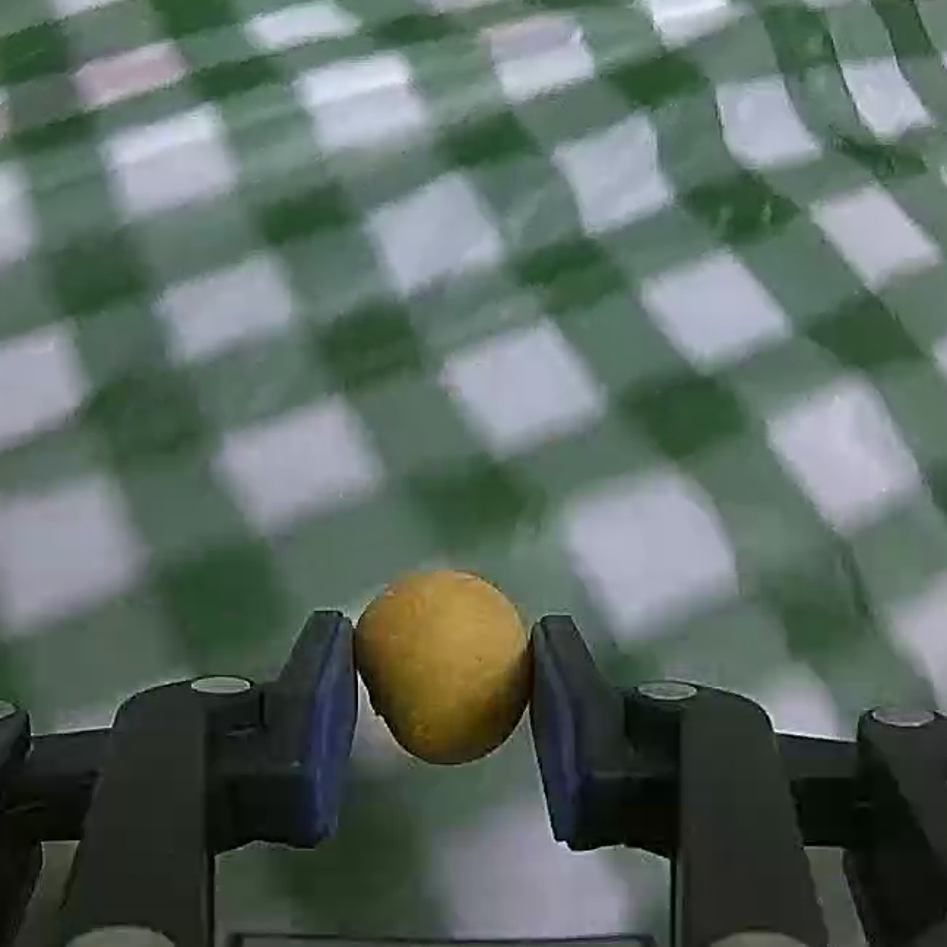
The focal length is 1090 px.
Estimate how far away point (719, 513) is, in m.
0.250
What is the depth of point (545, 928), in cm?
18.9
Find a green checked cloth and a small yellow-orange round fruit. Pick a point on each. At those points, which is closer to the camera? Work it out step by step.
Green checked cloth: at (333, 60), depth ≈ 33.8 cm
Small yellow-orange round fruit: at (443, 667), depth ≈ 12.7 cm
Depths: 12.7 < 33.8
Answer: small yellow-orange round fruit
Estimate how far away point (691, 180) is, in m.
0.324
